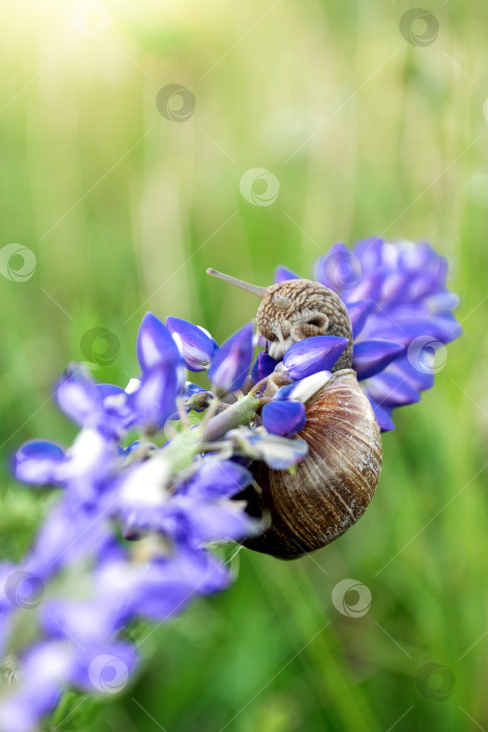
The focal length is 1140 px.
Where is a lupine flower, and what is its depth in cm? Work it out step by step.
Pixel: (193, 343)
Edge pixels: (175, 318), (209, 365)
Span in the image = √((209 - 175)² + (365 - 318)²) = 58 px
Actual span ≈ 1.2 cm
Depth = focal length × actual span / span in the image = 1140 × 1.2 / 58 = 23.6 cm
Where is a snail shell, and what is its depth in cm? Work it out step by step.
Pixel: (321, 474)
Edge pixels: (275, 555), (363, 392)
Span in the image = √((363 - 275)² + (555 - 392)²) = 185 px
Actual span ≈ 3.5 cm
Depth = focal length × actual span / span in the image = 1140 × 3.5 / 185 = 21.6 cm
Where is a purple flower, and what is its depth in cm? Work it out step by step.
Pixel: (391, 315)
Edge pixels: (374, 237), (412, 403)
Span in the image = √((412 - 374)² + (403 - 237)²) = 170 px
Actual span ≈ 4.2 cm
Depth = focal length × actual span / span in the image = 1140 × 4.2 / 170 = 28.2 cm
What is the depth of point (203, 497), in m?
0.192
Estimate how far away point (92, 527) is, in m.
0.180
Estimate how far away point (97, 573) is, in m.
0.174
